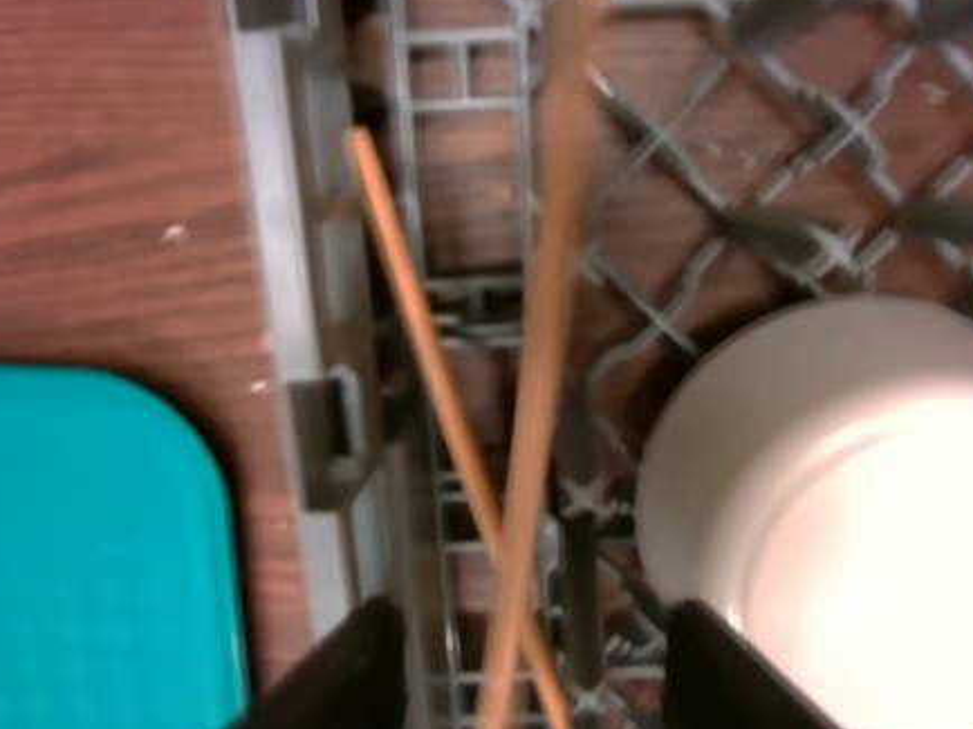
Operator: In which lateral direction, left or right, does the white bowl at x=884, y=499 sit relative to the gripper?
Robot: right
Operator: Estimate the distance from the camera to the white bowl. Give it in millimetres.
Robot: approx. 155 millimetres
